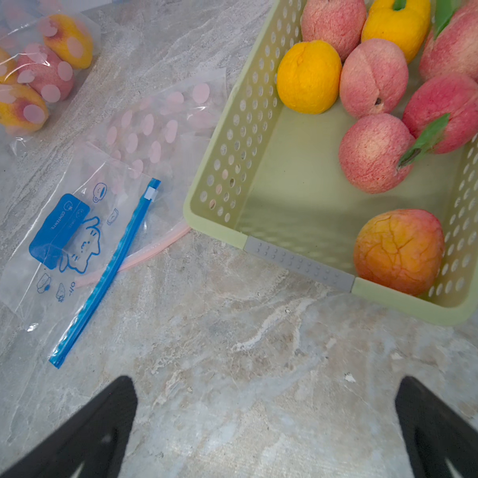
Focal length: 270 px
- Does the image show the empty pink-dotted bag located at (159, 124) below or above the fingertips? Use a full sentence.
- The empty pink-dotted bag located at (159, 124) appears above the fingertips in the image.
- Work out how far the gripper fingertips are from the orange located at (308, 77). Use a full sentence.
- The distance separating the orange located at (308, 77) from the fingertips is 262mm.
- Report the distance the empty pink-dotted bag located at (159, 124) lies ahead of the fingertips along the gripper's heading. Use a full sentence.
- The forward offset of the empty pink-dotted bag located at (159, 124) from the gripper's fingertips along the gripper's pointing direction is 310mm.
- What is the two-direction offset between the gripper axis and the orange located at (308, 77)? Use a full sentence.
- To center the orange located at (308, 77) on the tool axis, the gripper moves 37mm right and 103mm up.
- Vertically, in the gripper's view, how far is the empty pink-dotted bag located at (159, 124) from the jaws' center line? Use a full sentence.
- In the wrist view, the vertical jog that puts the tool tip in line with the empty pink-dotted bag located at (159, 124) is 57mm up.
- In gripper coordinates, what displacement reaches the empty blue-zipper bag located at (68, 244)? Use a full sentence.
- The fingertips will meet the empty blue-zipper bag located at (68, 244) after a gripper-frame move of 270mm left, 79mm down and 254mm forward.
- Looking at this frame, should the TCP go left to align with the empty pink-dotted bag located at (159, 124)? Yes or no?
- yes
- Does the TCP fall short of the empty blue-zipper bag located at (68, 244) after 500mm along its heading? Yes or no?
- no
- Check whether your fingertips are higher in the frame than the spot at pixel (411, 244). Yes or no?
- No.
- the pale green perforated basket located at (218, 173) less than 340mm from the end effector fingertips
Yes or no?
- yes
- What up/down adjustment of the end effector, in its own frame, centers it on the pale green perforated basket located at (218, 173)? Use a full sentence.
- In the tool frame, the vertical correction needed to align with the pale green perforated basket located at (218, 173) is 27mm up.
